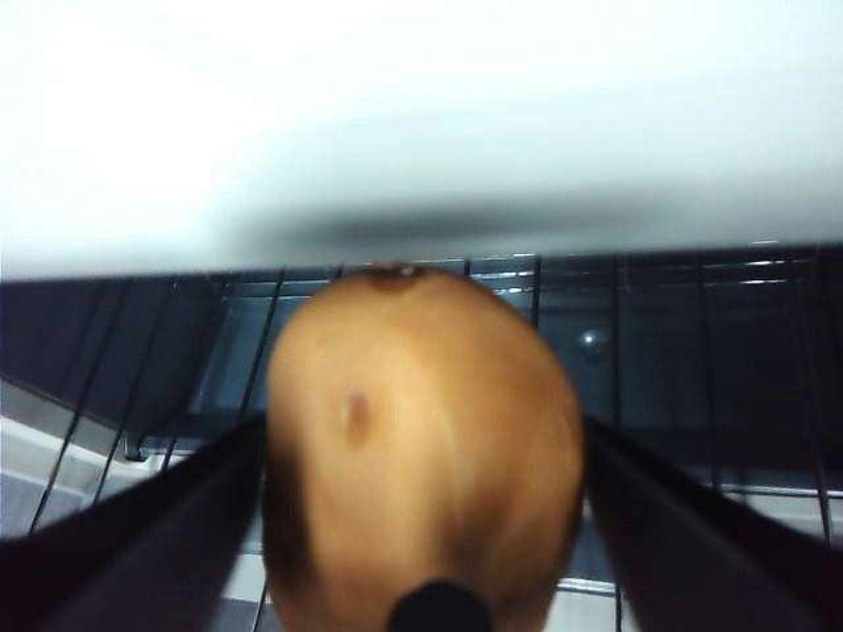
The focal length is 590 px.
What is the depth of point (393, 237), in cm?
9.7
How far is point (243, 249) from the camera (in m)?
0.103
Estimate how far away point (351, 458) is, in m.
0.100
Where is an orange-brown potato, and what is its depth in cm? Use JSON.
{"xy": [426, 431], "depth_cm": 9.7}
